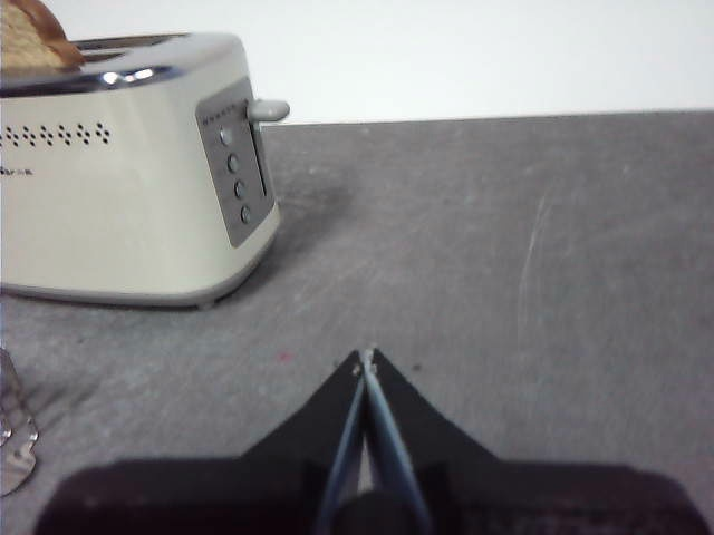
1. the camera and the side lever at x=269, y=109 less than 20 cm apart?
No.
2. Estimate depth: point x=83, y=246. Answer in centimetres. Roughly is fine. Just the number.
36
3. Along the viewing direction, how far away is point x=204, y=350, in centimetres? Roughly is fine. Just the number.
35
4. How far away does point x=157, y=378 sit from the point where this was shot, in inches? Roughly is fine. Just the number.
13
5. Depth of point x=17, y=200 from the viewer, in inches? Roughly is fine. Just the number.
14
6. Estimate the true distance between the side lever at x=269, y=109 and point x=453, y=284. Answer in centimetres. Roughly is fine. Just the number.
19
